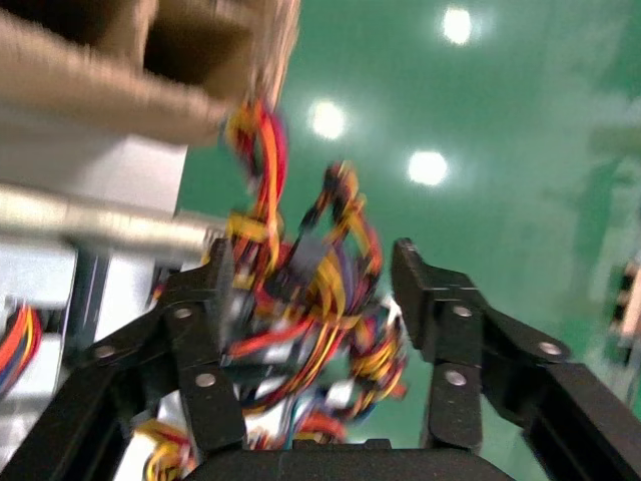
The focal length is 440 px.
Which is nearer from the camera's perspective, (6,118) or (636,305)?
(6,118)

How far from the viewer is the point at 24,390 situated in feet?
0.75

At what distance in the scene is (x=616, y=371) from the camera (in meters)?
3.77

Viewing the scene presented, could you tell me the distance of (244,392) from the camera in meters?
0.34

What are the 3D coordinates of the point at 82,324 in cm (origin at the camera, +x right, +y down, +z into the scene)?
(-14.9, 5.2, 26.0)

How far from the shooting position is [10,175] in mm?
355

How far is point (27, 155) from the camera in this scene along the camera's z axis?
0.36 meters

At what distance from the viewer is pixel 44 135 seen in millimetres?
369

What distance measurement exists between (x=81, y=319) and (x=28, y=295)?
0.130 feet

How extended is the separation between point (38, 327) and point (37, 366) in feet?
0.08

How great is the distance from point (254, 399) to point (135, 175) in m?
0.25

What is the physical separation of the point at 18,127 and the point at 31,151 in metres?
0.02

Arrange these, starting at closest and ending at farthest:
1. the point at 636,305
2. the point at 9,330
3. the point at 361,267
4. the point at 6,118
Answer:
the point at 9,330
the point at 361,267
the point at 6,118
the point at 636,305

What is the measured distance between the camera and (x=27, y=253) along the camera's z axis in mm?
224

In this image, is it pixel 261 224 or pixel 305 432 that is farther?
pixel 305 432

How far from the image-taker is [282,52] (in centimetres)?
33.7

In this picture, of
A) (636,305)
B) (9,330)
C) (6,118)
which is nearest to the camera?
(9,330)

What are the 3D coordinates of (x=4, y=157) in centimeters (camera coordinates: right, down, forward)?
(-26.9, -7.1, 34.9)

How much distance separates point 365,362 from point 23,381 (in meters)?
0.22

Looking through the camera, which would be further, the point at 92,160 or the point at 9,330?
the point at 92,160

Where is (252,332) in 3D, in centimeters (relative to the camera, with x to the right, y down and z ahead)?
(-5.0, 6.8, 31.8)

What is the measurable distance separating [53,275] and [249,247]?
0.11m

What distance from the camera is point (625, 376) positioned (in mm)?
3787
